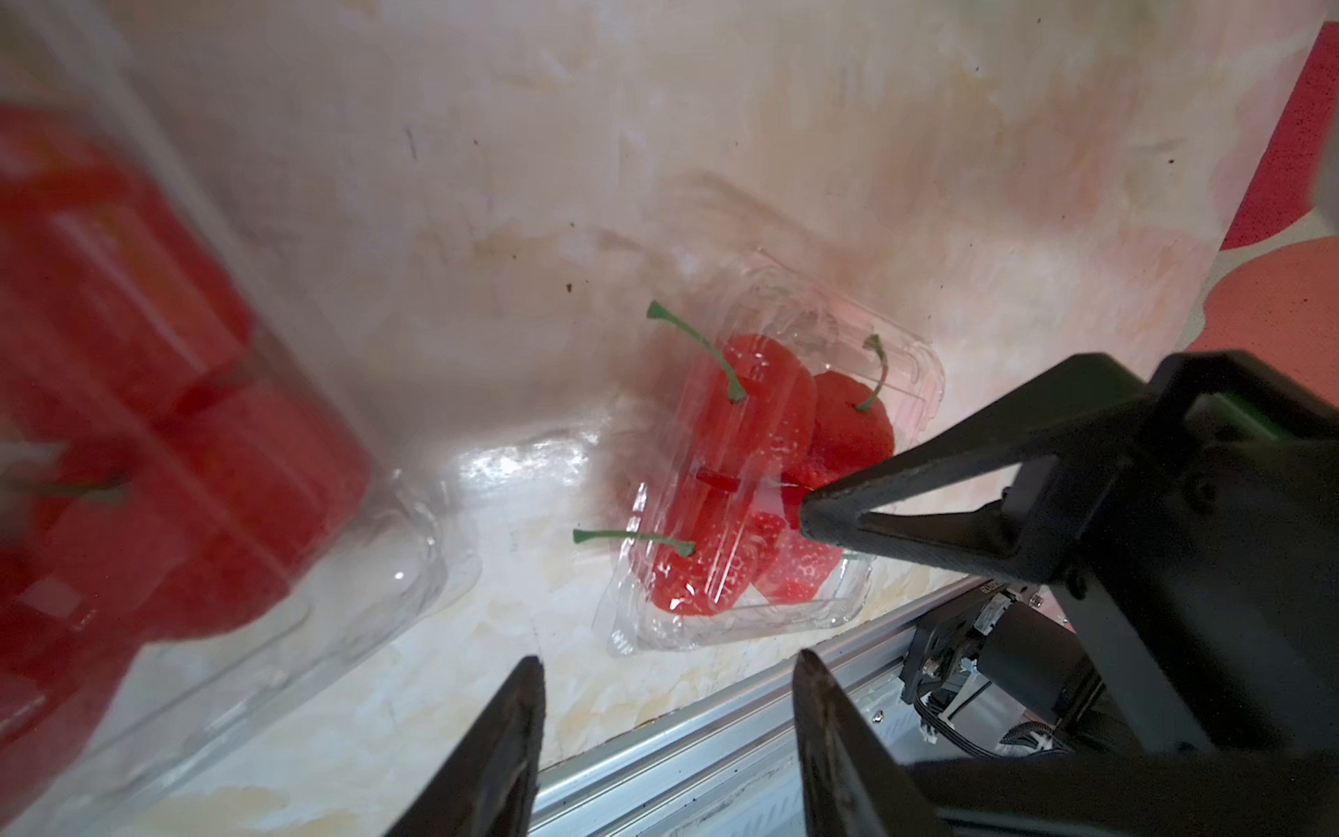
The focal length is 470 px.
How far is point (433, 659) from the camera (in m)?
0.132
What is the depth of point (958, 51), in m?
0.166
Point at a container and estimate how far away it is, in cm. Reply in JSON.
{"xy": [736, 460], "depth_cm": 13.1}
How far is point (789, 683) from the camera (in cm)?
24.9
